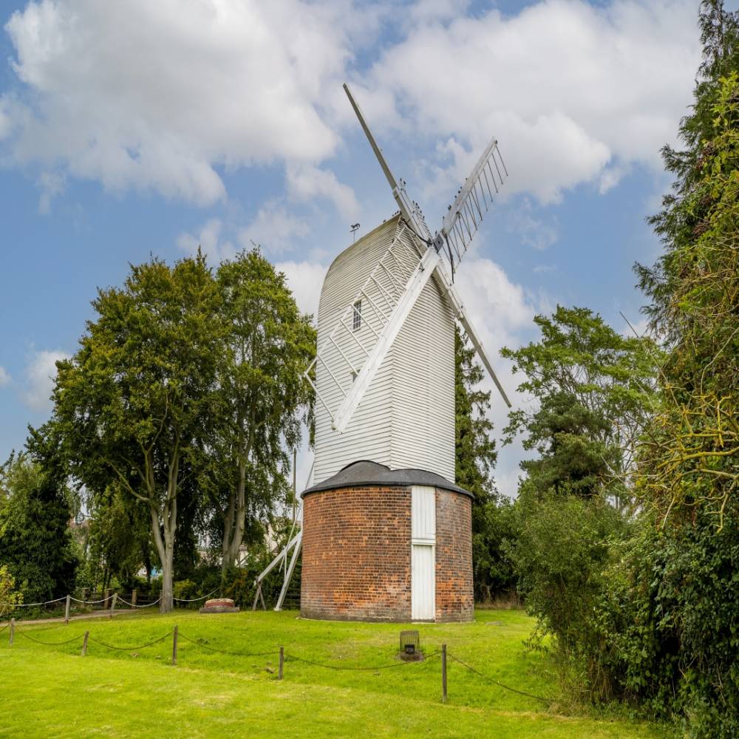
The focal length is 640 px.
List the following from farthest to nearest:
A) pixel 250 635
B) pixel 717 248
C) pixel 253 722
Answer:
1. pixel 250 635
2. pixel 253 722
3. pixel 717 248

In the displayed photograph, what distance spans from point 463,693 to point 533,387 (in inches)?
775

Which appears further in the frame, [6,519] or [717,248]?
[6,519]

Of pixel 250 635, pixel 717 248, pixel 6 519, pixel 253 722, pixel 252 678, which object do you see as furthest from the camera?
pixel 6 519

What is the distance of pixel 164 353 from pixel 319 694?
1563 cm

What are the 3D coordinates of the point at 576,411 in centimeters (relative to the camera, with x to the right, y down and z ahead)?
(861, 173, 2639)

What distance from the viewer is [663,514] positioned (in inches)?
304

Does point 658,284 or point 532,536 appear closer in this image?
point 532,536

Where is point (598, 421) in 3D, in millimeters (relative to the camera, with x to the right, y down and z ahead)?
(9526, 2170, 26453)

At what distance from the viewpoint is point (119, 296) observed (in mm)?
23609

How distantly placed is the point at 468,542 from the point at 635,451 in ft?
38.5

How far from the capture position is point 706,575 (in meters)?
7.39

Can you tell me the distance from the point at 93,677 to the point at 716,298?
12343mm

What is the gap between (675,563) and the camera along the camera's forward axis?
7836 millimetres

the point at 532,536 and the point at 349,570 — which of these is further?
the point at 349,570

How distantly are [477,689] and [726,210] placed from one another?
785cm

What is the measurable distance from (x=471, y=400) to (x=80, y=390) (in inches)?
645

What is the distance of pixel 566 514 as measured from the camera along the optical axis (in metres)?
10.1

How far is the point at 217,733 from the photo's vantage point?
8.27 metres

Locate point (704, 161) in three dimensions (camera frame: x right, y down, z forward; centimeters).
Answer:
(512, -318, 970)

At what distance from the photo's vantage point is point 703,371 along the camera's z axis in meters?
6.52

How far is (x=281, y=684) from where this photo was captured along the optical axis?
435 inches

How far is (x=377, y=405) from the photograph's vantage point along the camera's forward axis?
19406mm
